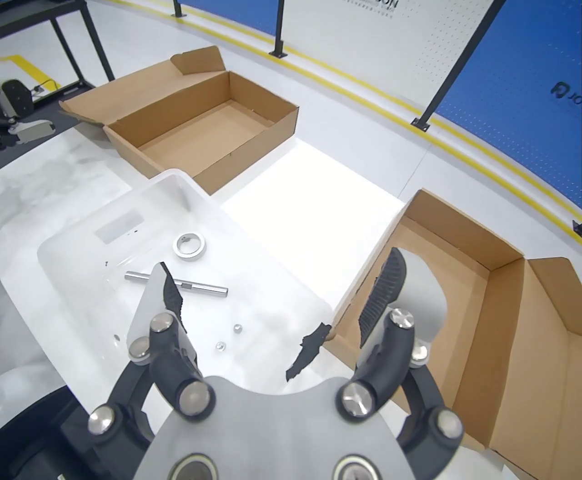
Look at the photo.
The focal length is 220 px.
Camera-wise, the black torn strip @ (309,349) or the spot at (324,53), which is closer?
Answer:
The black torn strip @ (309,349).
quick q: the spot at (378,41) under 240 cm from the cam? (yes/no)
Answer:
Yes.
What distance separates the spot at (298,179) from the camera?
Answer:
45.4 cm.
Let me know whether the spot at (476,185) is farther from the camera than 89 cm. (yes/no)
Answer:
Yes.
Range to the spot at (98,21)?
Answer:
183.2 cm.
